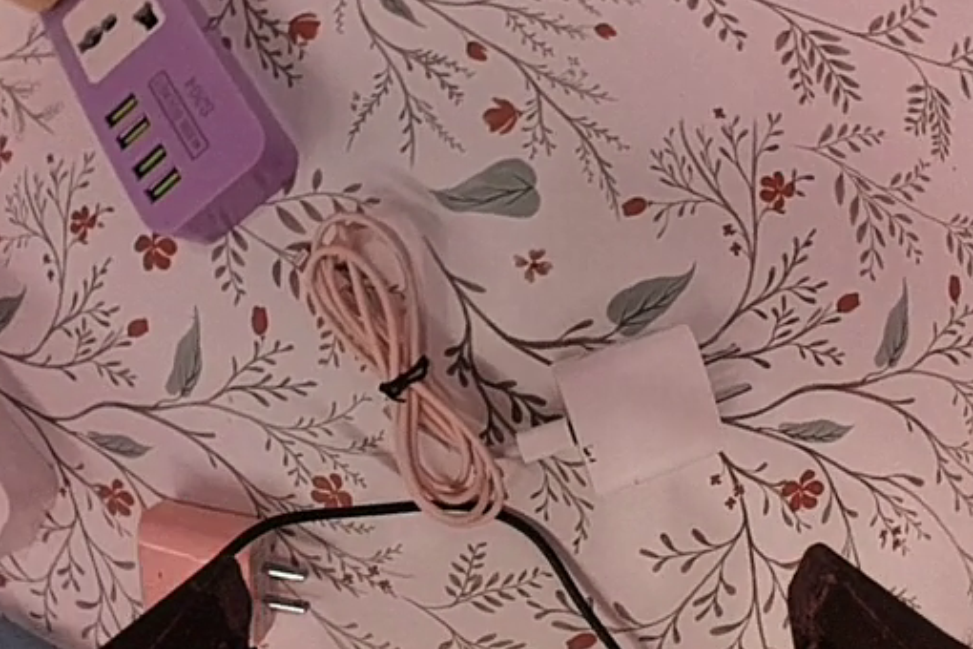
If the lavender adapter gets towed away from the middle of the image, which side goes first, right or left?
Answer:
Left.
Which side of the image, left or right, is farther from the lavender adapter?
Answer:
Right.
